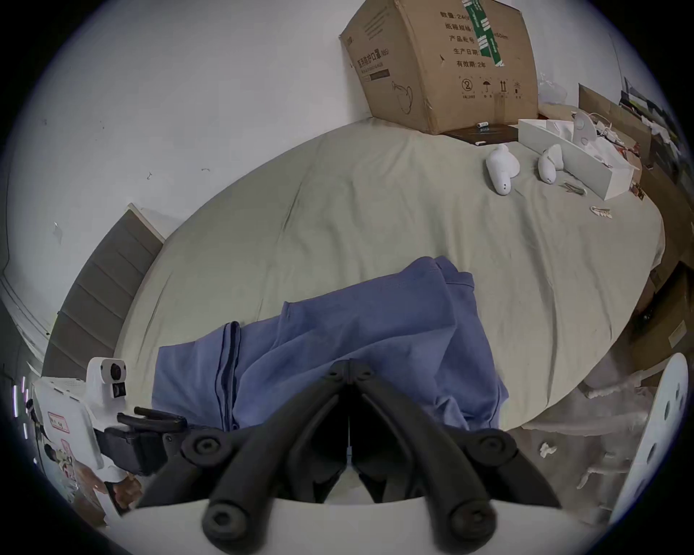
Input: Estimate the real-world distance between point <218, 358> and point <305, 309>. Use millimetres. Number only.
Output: 133
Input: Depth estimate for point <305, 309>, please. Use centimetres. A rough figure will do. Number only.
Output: 22
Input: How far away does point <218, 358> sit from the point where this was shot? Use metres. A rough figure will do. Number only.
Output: 0.21
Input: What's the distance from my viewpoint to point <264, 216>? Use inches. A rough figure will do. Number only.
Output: 17
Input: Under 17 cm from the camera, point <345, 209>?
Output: No.
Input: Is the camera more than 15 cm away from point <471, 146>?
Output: Yes.
